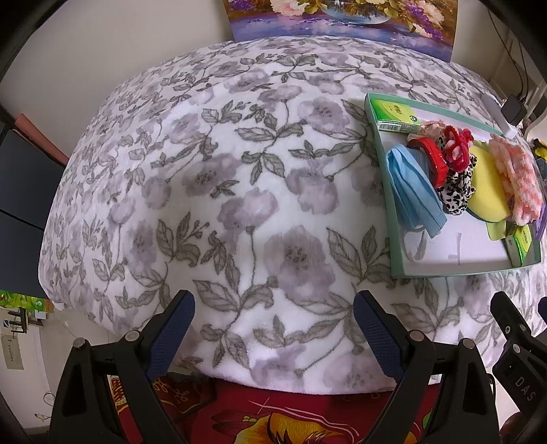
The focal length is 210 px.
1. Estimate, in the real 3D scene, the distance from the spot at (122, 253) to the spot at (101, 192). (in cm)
16 centimetres
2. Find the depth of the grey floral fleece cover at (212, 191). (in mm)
236 millimetres
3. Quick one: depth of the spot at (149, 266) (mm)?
223 millimetres
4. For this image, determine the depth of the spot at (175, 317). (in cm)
9 centimetres
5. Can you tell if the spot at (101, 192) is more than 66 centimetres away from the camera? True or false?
false
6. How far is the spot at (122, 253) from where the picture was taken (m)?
0.24 metres
